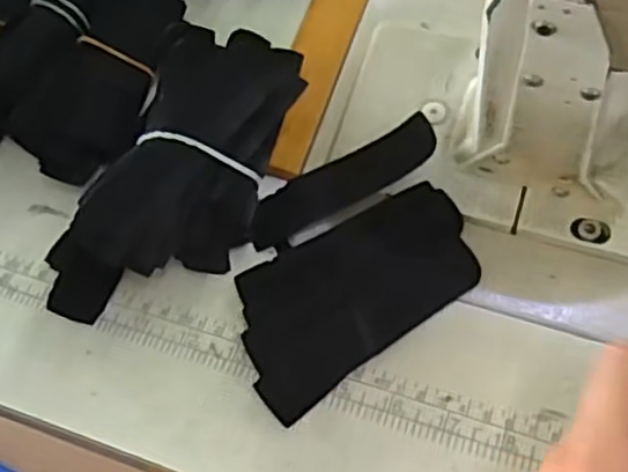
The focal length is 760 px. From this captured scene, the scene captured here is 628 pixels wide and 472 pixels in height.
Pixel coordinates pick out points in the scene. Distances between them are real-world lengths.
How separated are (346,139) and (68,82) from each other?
0.15 meters

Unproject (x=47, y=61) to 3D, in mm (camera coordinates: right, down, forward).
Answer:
(-142, -93, 409)

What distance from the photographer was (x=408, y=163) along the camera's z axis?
37.5 cm

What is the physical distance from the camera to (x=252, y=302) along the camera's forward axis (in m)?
0.37

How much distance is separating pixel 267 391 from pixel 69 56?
0.687 ft

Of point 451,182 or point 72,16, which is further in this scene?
point 72,16

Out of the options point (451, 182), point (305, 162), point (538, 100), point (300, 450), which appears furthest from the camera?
point (305, 162)

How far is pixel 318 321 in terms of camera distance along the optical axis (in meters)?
0.36

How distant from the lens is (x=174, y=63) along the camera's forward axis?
1.199ft

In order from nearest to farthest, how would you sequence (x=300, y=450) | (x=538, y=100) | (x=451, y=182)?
(x=538, y=100) → (x=300, y=450) → (x=451, y=182)

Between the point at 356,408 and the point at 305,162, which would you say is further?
the point at 305,162

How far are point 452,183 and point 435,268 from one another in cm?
4.3

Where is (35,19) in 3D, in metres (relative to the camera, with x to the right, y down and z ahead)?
(-0.155, -0.122, 0.426)

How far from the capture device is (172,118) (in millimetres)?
356

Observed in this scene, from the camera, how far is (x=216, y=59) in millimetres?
370

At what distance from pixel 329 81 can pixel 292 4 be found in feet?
0.26

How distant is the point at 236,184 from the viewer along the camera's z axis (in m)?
0.38

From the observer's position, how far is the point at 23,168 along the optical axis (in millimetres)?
437

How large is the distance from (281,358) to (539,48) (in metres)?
0.18

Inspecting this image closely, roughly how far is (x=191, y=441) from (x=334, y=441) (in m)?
0.06

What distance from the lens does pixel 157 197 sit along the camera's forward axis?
0.35 metres

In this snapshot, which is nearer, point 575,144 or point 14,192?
point 575,144

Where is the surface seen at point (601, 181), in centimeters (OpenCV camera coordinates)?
(13.1, -2.5, 34.1)
